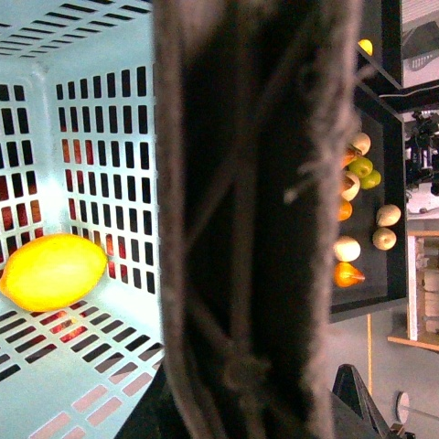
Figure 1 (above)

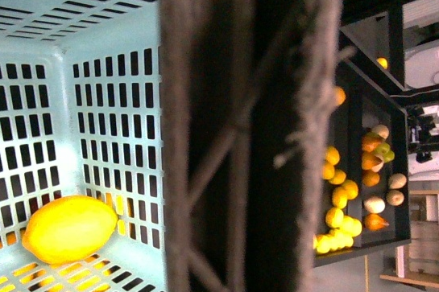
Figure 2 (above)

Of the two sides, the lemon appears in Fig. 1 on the left.
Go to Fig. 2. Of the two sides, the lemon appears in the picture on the left.
